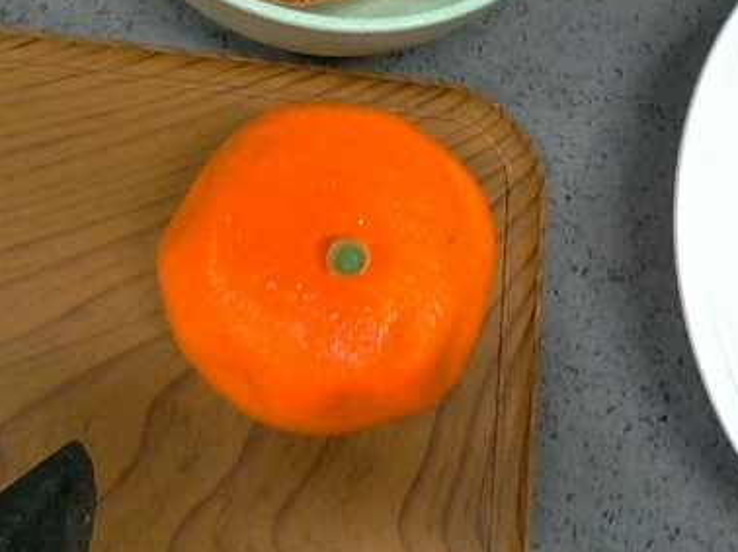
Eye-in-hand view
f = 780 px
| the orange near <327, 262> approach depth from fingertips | 5.3 cm |
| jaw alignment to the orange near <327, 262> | left by 1.3 cm / up by 0.6 cm |
